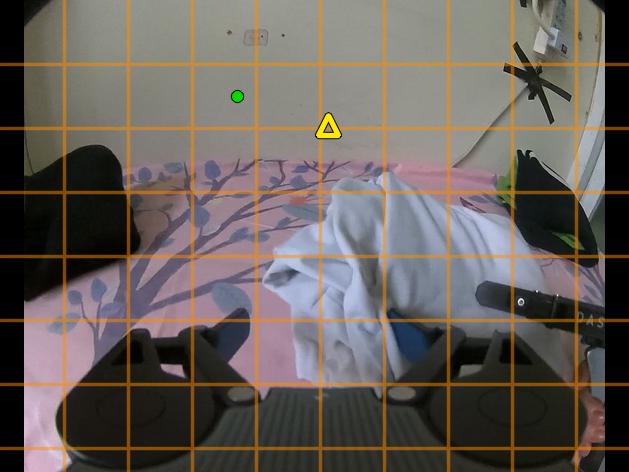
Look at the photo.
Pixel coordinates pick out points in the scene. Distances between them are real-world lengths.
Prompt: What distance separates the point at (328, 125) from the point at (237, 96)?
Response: ~158mm

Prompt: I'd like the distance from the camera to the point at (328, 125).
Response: ~418mm

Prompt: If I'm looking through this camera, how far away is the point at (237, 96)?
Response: ~367mm

